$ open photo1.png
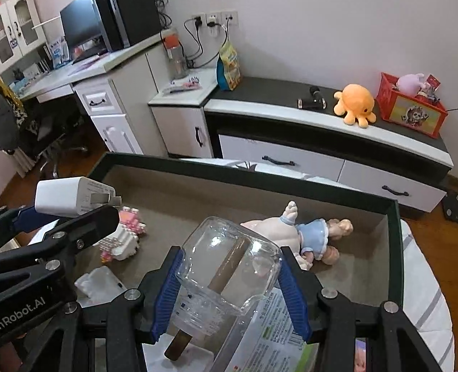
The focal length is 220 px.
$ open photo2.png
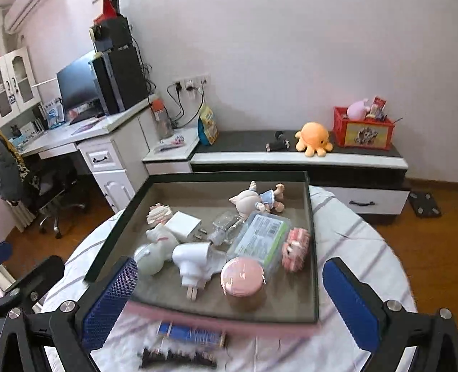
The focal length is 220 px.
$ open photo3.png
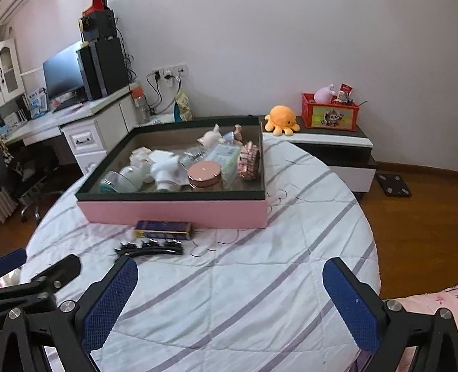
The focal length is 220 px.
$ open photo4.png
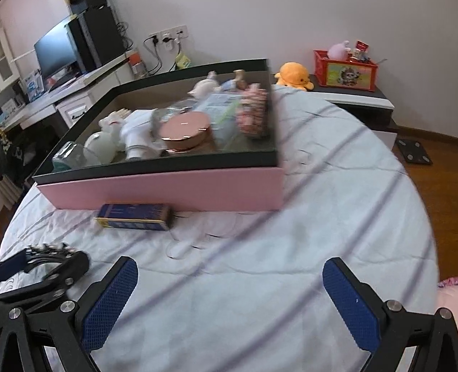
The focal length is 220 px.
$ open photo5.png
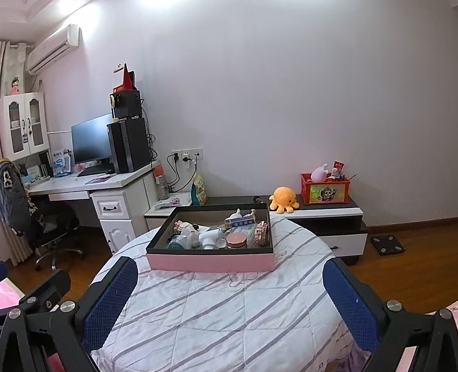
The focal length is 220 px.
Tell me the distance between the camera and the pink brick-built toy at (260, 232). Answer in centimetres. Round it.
about 50 centimeters
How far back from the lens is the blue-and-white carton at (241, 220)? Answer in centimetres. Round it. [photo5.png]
about 57 centimeters
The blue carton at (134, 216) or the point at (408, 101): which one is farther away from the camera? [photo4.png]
the point at (408, 101)
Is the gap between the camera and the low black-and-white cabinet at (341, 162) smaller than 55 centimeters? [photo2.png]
no
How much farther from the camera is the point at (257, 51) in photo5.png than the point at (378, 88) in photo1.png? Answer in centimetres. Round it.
52 centimeters
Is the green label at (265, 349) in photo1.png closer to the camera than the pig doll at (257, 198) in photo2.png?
yes
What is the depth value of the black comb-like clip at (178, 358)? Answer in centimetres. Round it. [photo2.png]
about 19 centimeters
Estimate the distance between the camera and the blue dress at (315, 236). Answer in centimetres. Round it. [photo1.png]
about 15 centimeters
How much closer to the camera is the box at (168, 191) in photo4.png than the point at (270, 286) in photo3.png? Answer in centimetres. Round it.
3 centimeters
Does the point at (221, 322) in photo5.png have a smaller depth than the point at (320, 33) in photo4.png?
yes
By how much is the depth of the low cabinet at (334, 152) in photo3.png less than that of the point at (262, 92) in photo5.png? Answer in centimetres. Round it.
35 centimeters
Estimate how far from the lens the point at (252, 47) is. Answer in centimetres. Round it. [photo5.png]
about 138 centimeters
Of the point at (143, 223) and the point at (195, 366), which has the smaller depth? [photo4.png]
the point at (195, 366)
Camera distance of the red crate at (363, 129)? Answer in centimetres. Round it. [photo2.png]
about 99 centimeters
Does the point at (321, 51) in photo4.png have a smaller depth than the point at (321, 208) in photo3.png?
no
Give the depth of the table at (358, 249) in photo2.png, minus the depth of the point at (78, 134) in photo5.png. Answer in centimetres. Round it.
-134 centimeters
